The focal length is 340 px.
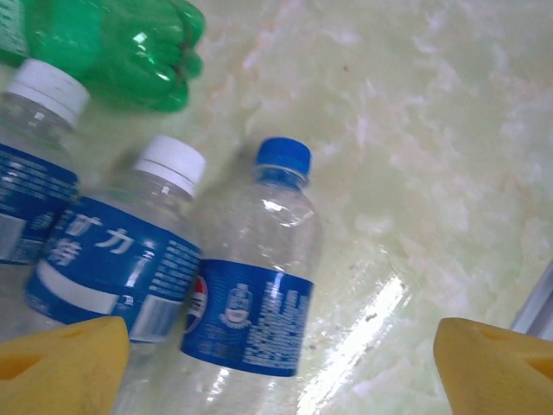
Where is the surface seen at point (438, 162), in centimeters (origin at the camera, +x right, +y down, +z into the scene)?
(11.3, -3.1, 23.7)

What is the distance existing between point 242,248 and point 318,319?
7.8cm

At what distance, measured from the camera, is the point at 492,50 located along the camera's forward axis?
26.5 centimetres

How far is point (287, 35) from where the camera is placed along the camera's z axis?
0.776ft

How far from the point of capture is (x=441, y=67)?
0.25 m

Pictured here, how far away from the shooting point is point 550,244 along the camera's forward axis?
0.781 feet

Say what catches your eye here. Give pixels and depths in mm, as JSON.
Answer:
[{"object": "blue-capped bottle", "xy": [260, 285], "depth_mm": 144}]

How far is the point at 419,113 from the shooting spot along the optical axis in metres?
0.24

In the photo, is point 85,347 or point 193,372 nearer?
point 85,347

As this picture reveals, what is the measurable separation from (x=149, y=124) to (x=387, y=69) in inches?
6.70

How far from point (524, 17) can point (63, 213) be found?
0.36m

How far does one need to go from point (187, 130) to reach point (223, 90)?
1.45 inches

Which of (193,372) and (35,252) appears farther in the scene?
(193,372)

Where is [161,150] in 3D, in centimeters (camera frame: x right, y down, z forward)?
(-5.4, -2.6, 15.9)

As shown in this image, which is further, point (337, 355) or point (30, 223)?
point (337, 355)

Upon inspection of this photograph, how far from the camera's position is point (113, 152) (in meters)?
0.20

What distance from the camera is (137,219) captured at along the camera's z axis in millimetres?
138

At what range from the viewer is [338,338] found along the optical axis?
0.658 ft
